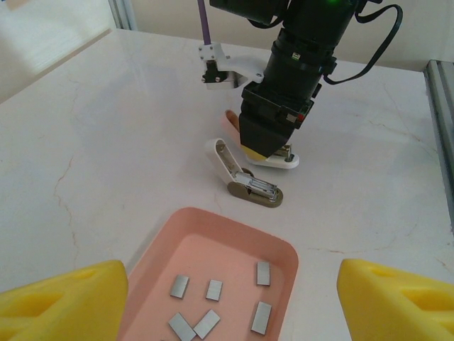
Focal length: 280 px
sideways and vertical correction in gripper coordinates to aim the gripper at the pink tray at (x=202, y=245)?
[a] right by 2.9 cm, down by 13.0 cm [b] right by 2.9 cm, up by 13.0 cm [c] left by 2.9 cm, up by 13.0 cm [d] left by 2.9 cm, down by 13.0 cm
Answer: [d] left by 2.9 cm, down by 13.0 cm
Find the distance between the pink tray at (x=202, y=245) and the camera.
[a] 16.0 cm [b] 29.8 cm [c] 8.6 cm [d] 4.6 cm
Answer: [b] 29.8 cm
